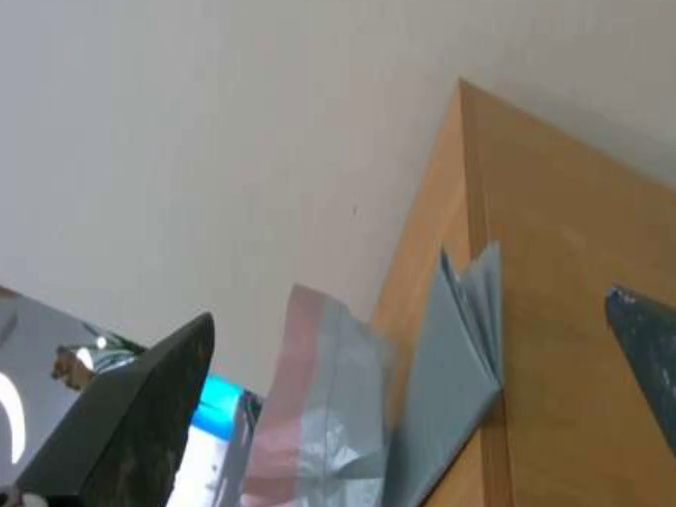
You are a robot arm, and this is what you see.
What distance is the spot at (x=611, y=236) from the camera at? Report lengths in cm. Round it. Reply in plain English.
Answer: 33 cm, roughly.
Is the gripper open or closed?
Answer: The gripper is open, with its dark fingers wide apart.
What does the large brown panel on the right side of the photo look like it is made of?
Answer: Wood
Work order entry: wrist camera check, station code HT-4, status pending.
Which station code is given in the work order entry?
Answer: HT-4
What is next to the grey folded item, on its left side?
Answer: A shiny plastic piece with a pink stripe is next to it.
